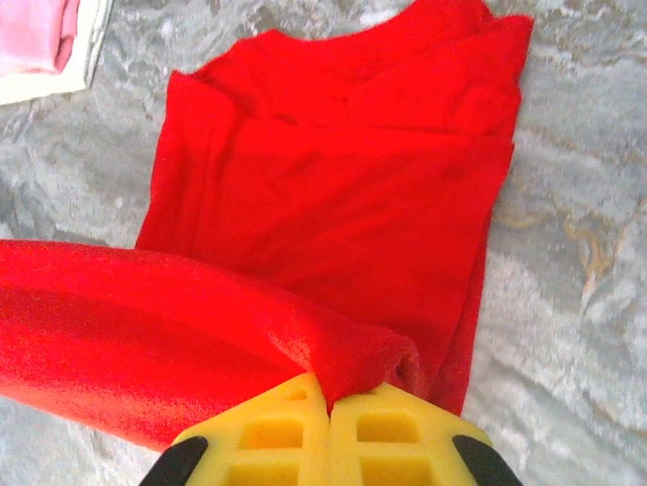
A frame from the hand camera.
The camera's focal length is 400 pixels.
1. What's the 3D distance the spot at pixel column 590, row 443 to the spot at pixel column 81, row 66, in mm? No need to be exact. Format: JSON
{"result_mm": 505}
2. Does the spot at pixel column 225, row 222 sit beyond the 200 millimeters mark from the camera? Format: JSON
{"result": true}
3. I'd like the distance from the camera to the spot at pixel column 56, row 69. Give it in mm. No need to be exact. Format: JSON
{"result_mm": 398}
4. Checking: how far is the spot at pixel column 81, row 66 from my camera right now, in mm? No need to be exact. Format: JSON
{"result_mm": 395}
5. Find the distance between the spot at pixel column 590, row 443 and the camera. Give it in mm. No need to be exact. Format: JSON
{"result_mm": 178}
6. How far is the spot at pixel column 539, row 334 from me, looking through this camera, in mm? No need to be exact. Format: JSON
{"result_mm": 195}
